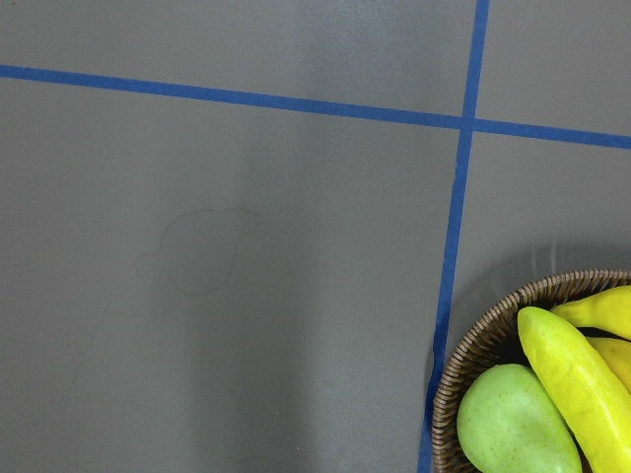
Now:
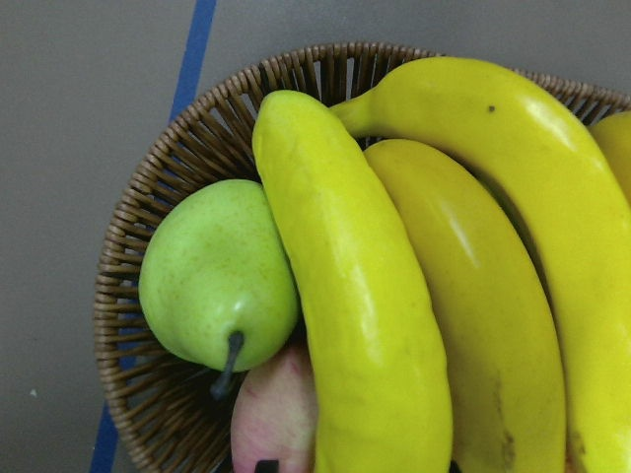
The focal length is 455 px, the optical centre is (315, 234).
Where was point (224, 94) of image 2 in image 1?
[498, 313]
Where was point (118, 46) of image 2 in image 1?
[402, 263]
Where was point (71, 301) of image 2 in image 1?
[388, 428]
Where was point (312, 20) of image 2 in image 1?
[526, 231]
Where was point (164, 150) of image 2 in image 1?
[464, 350]
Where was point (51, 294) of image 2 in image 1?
[376, 424]
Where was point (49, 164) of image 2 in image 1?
[367, 343]
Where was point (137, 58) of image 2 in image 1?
[414, 270]
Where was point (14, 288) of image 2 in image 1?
[353, 422]
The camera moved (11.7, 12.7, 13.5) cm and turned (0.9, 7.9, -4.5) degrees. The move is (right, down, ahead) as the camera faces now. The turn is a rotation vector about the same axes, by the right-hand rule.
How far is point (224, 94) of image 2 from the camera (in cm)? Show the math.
Same point in image 1: (498, 313)
Lens distortion: small
With the camera's turn undone = (498, 313) rotated by (-0.9, -7.9, 4.5) degrees = (422, 328)
Parallax in y = 328 − 94 = 234 px
Pixels from centre = 328 − 234 = 94 px
Depth = (focal length × move down − pixels from centre × move ahead) ÷ parallax = (455 × 12.7 − 94 × 13.5) ÷ 234 = (5778.5 − 1269) ÷ 234 = 4509.5 ÷ 234 = 19.3 cm
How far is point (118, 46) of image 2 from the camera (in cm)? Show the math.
Same point in image 1: (402, 263)
Lens distortion: small
With the camera's turn undone = (402, 263) rotated by (-0.9, -7.9, 4.5) degrees = (336, 274)
Parallax in y = 274 − 46 = 228 px
Pixels from centre = 274 − 234 = 40 px
Depth = (focal length × move down − pixels from centre × move ahead) ÷ parallax = (455 × 12.7 − 40 × 13.5) ÷ 228 = (5778.5 − 540) ÷ 228 = 5238.5 ÷ 228 = 23.0 cm
